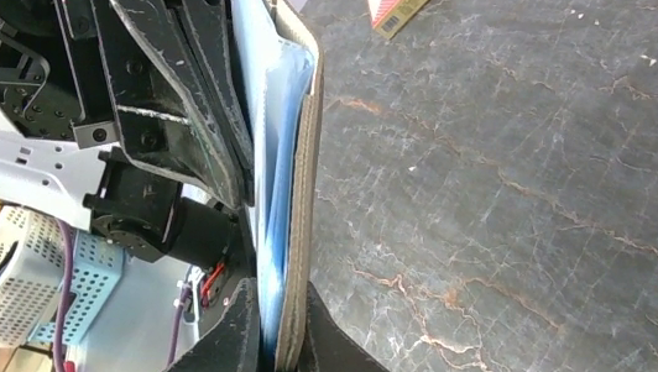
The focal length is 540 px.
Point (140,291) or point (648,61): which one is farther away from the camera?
Comparing point (140,291) with point (648,61), the object at greater depth is point (140,291).

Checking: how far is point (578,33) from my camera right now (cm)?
Measured from the camera, point (578,33) is 31.3 centimeters away.

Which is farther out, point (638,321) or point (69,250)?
Of point (638,321) and point (69,250), the one with the larger depth is point (69,250).

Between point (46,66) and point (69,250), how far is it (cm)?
Point (46,66) lies at a distance from point (69,250) of about 56.8 centimeters.

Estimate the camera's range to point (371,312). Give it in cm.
In camera coordinates, point (371,312) has a depth of 34.9 centimeters.

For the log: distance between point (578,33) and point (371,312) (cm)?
The real-world distance between point (578,33) and point (371,312) is approximately 20.2 centimeters.

